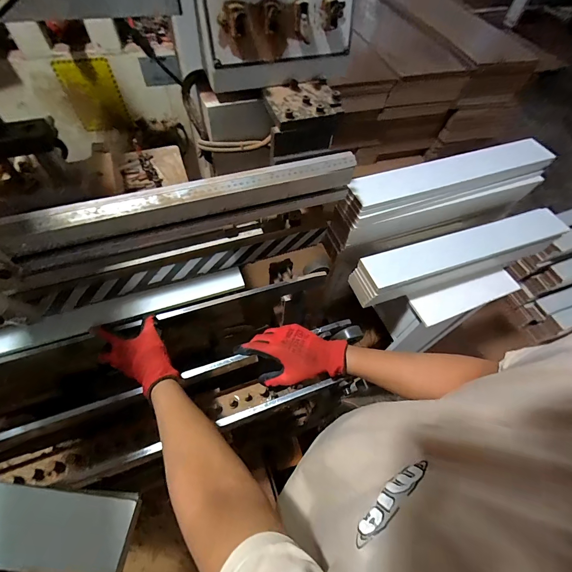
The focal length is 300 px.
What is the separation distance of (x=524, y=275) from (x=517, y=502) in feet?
5.50

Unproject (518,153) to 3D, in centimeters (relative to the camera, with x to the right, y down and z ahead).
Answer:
(55.6, -31.8, 72.3)

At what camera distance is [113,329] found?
0.56 m

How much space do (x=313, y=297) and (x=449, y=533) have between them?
3.460 ft

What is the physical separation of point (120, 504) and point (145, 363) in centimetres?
18.3

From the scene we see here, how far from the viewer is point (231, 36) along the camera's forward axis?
0.41 metres

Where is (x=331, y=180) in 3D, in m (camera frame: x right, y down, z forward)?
(0.077, -0.179, 0.514)

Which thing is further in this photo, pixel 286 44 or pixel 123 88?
pixel 123 88

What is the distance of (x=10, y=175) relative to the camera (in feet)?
1.97

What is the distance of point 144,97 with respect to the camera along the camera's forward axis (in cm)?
134.3

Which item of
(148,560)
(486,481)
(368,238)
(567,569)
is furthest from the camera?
(148,560)

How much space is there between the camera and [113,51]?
1.17 metres

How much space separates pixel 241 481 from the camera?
1.073 feet

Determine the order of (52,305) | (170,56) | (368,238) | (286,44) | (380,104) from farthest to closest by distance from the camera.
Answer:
(380,104), (170,56), (368,238), (52,305), (286,44)

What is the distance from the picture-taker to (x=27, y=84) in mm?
1152

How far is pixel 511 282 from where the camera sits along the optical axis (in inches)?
30.05

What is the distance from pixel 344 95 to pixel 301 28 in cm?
93.5

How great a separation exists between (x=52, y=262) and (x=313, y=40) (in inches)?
19.85

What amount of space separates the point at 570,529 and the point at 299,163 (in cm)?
48.0

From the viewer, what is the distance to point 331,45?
46.3cm

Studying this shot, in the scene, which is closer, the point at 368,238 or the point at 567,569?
the point at 567,569

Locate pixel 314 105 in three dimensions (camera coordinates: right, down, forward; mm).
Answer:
(44, -275, 461)

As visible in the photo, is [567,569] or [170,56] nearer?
[567,569]
